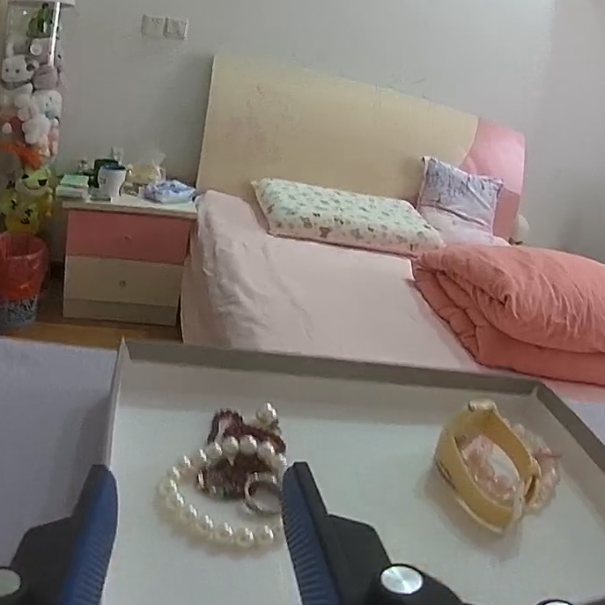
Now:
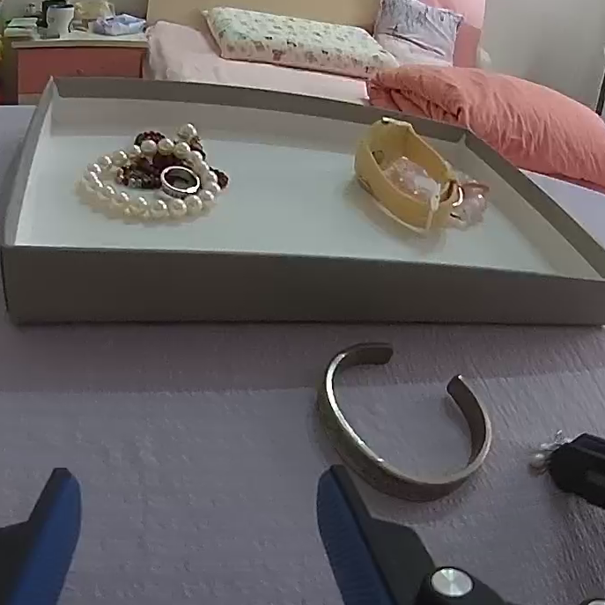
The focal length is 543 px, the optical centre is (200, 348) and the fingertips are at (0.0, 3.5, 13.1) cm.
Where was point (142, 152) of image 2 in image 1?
[223, 453]
